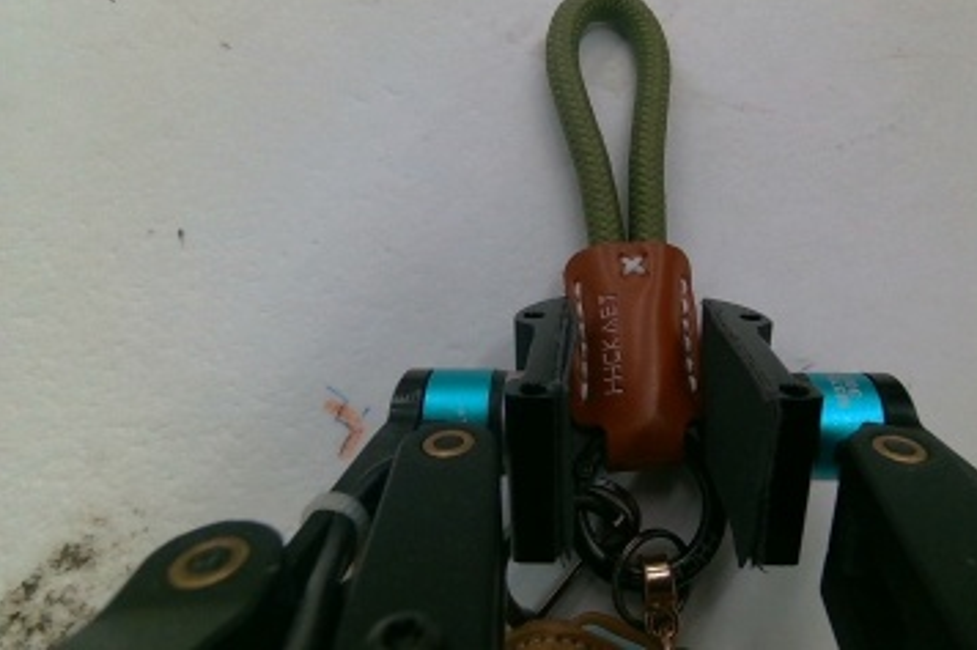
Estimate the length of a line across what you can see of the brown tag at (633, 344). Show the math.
Physical size ≈ 3.5 cm
Edges: (629, 242), (639, 466)
Size in pixels = √((639 - 629)² + (466 - 242)²) = 224 px
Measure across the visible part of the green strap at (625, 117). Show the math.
Physical size ≈ 2.2 cm
Edges: (561, 117), (665, 117)
Size in pixels = 665 - 561 = 104 px
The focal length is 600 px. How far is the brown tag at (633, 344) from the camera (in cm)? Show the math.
Distance = focal length × physical size / size in pixels = 600 × 3.5 / 224 = 9.4 cm
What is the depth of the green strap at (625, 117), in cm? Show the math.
Distance = focal length × physical size / size in pixels = 600 × 2.2 / 104 = 12.7 cm
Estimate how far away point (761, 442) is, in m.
0.071
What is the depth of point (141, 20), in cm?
13.6
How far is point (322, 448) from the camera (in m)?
0.107
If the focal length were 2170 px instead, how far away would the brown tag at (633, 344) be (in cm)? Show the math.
Distance = focal length × physical size / size in pixels = 2170 × 3.5 / 224 = 33.9 cm
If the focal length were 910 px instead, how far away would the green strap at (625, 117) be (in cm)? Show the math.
Distance = focal length × physical size / size in pixels = 910 × 2.2 / 104 = 19.3 cm
